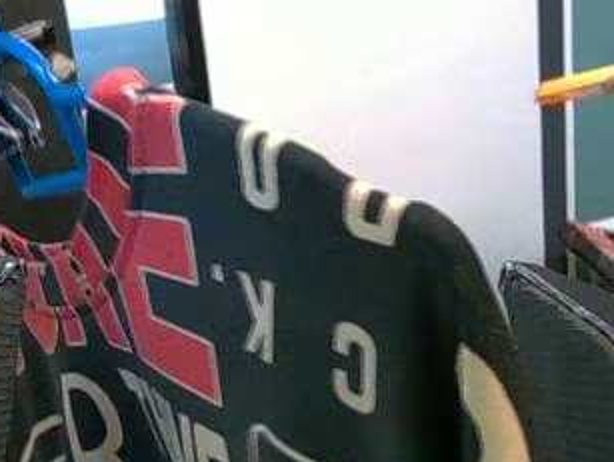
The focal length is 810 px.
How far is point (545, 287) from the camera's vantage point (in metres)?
0.104

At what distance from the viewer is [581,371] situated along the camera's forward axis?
9.4 cm

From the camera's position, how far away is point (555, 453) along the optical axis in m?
0.096

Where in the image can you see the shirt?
[279, 393]

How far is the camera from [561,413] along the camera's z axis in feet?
0.317
